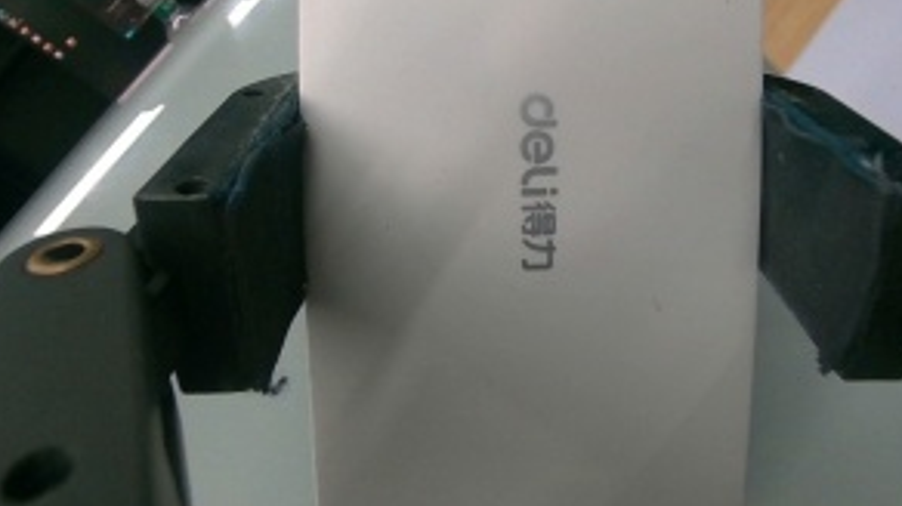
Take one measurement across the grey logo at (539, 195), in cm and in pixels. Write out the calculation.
True size ≈ 2.6 cm
Edge pixels: (539, 94), (539, 269)
Size in the image = 269 - 94 = 175 px
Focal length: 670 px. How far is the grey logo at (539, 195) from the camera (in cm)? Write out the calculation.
Distance = focal length · true size / size in the image = 670 · 2.6 / 175 = 10.0 cm
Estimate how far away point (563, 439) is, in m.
0.100
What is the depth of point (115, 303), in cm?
6.5
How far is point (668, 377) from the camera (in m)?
0.099
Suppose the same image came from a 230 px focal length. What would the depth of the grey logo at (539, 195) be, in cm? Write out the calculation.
Distance = focal length · true size / size in the image = 230 · 2.6 / 175 = 3.4 cm
